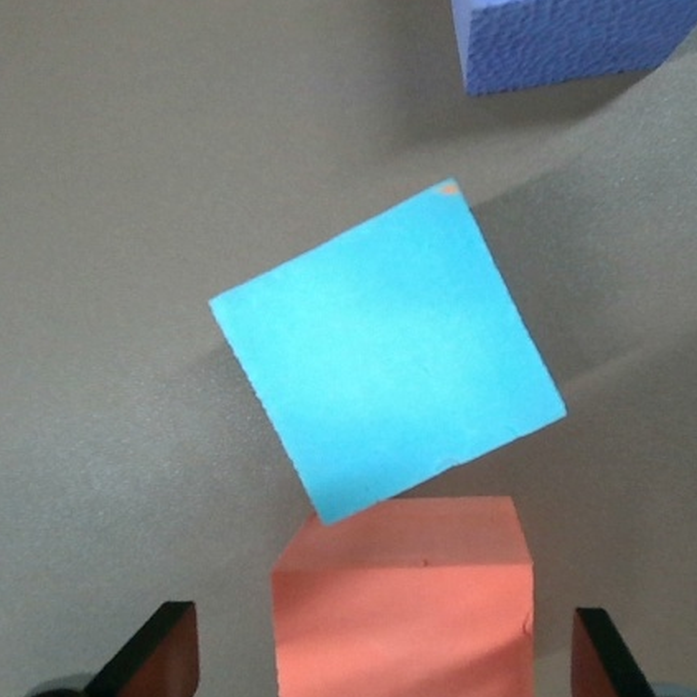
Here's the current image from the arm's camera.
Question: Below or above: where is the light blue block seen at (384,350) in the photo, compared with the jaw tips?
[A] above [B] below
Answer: [A] above

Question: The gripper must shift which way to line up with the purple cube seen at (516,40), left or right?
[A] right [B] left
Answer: [A] right

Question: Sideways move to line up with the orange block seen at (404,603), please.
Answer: Right by 0.2 inches

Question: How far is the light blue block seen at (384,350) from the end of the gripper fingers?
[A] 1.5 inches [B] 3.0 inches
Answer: [B] 3.0 inches

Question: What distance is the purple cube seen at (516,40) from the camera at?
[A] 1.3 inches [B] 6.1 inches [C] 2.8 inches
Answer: [B] 6.1 inches

